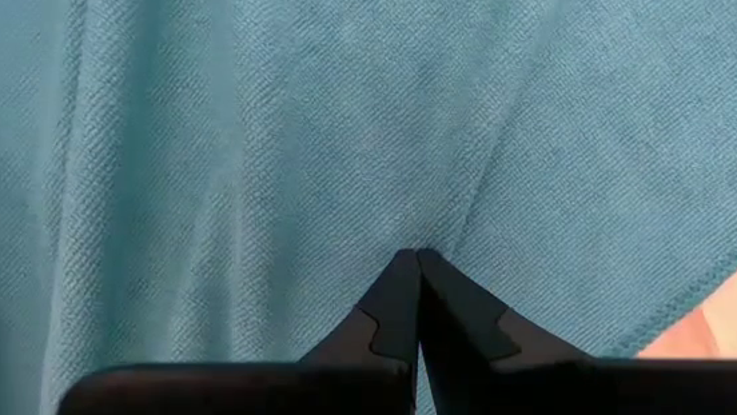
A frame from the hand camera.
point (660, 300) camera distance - 10.3 centimetres.
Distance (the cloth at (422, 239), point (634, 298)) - 5.4 centimetres.
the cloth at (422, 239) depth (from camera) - 10.9 centimetres.
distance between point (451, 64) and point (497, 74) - 1.1 centimetres.
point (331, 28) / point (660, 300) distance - 10.4 centimetres.
